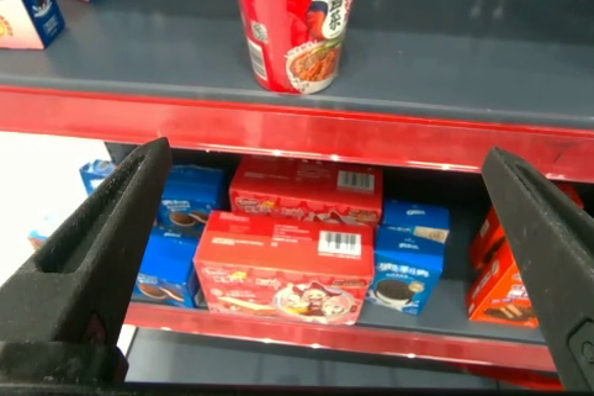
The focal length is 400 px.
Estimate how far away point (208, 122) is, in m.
0.328
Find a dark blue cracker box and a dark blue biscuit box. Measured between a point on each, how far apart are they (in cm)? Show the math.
Dark blue cracker box: at (166, 283), depth ≈ 60.0 cm
Dark blue biscuit box: at (413, 230), depth ≈ 58.2 cm
Gap across the image ≈ 37.1 cm
Depth gap = 60.0 − 58.2 = 1.8 cm
Straight-line distance = √(gap across the image² + depth gap²) = √(37.1² + 1.8²) = 37.1 cm
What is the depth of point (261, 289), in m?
0.569
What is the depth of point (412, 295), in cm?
61.8
